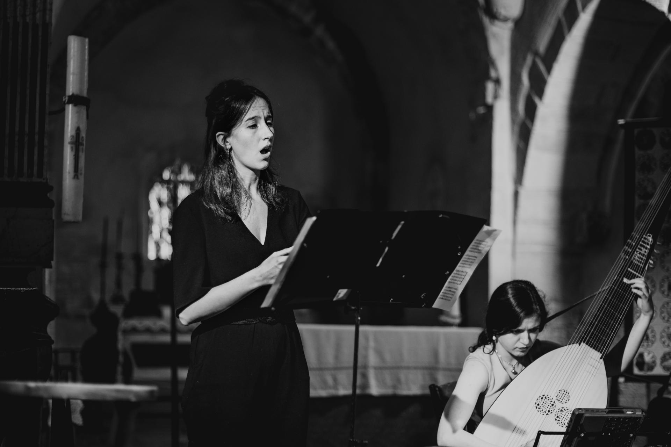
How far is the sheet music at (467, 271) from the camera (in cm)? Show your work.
Edge pixels: (492, 227), (440, 309)
Actual span: about 31.4 cm
Span in pixels = sqrt((492 - 440)^2 + (309 - 227)^2) = 97 px
Focal length: about 1650 px
Distance from the camera = focal length * actual span / span in pixels = 1650 * 31.4 / 97 = 534.1 cm
